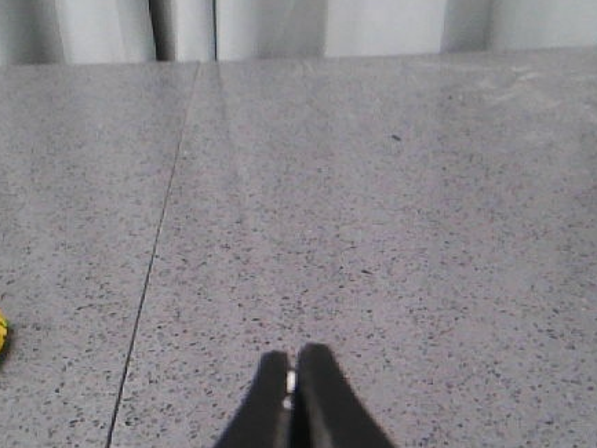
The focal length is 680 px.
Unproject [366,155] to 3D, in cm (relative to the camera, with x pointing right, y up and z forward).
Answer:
(5.0, 5.1, 50.0)

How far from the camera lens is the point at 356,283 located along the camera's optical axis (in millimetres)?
374

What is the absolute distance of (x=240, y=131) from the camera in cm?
53.8

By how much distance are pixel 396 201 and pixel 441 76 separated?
23.1 centimetres

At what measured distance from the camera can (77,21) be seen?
672 mm

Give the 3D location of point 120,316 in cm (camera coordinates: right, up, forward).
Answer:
(-9.3, -4.8, 35.5)

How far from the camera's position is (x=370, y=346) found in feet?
1.089

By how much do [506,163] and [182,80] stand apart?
308 mm

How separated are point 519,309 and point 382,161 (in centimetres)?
17.2

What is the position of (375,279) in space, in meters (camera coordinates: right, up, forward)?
(0.043, -0.030, 0.376)

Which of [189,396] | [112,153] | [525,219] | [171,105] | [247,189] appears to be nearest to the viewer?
[189,396]

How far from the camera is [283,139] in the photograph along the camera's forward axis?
20.65 inches

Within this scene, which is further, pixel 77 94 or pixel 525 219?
pixel 77 94

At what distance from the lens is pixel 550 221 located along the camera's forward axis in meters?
0.422

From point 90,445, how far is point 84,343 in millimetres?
64

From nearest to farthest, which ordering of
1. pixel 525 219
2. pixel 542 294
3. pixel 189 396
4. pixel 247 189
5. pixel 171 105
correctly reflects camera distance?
pixel 189 396 → pixel 542 294 → pixel 525 219 → pixel 247 189 → pixel 171 105

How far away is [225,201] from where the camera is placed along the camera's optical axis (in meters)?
0.448

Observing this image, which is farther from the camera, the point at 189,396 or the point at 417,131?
the point at 417,131

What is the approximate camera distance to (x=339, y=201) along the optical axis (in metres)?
0.445

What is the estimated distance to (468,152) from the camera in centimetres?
50.1

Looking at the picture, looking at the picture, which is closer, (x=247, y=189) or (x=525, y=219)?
(x=525, y=219)

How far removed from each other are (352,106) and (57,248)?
278 millimetres

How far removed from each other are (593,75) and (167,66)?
39.8 centimetres
